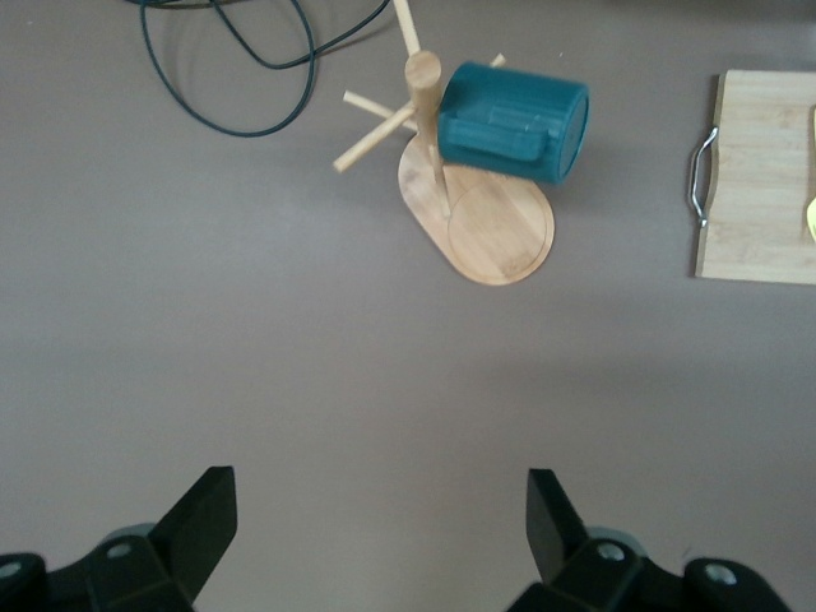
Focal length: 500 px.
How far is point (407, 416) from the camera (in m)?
0.648
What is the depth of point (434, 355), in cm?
63.7
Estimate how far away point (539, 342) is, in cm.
62.6
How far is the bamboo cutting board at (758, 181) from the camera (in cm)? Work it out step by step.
Actual size ≈ 23.7 cm
Opposite edges: (755, 279), (763, 71)
Size in pixels = √((763 - 755)² + (279 - 71)²) = 208 px
Distance = focal length × actual size / size in pixels = 500 × 23.7 / 208 = 57.0 cm
